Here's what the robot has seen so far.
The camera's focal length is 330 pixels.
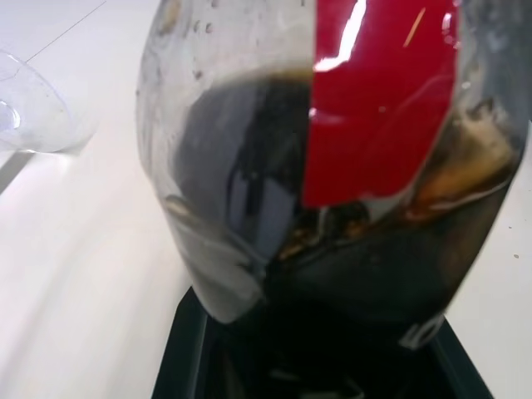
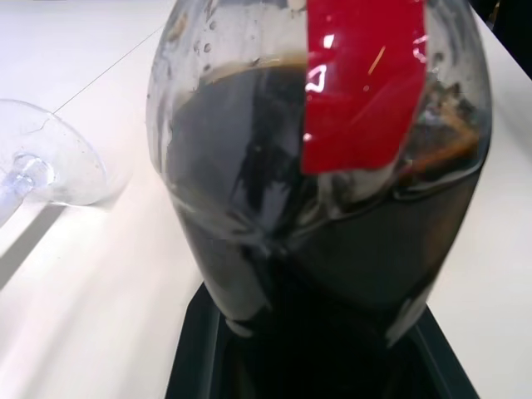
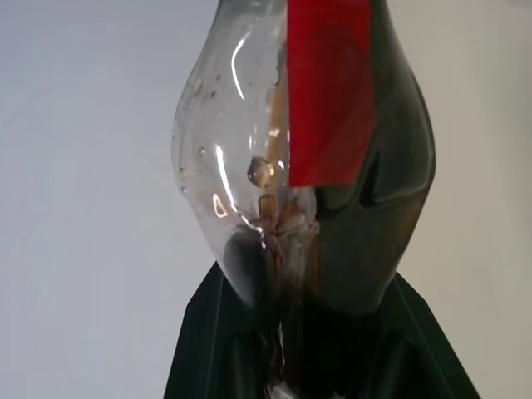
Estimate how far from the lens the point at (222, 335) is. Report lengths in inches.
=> 2.5 inches from the camera.
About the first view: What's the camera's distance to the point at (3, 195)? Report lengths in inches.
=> The point at (3, 195) sits about 7.2 inches away.
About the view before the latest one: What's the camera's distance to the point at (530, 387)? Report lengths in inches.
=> Somewhere near 4.7 inches.
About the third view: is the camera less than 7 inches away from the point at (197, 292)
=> yes
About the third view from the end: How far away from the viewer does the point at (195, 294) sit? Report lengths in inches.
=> The depth is 2.8 inches.
